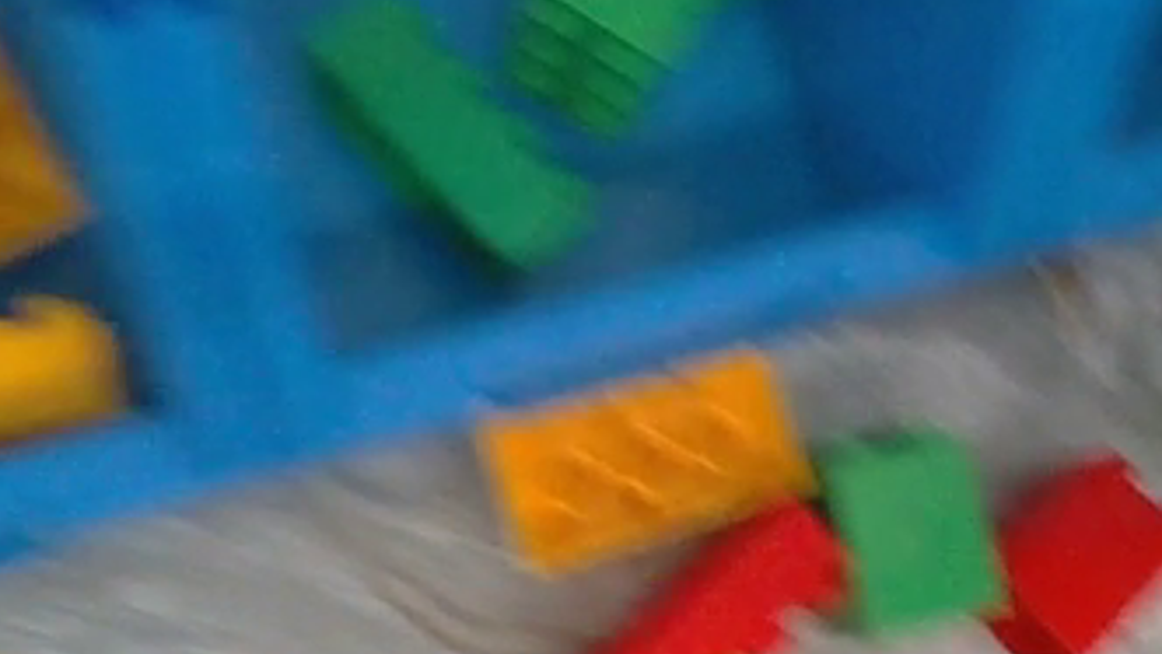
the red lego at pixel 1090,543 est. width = 3 cm
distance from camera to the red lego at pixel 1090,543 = 30 cm
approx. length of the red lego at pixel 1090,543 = 5 cm
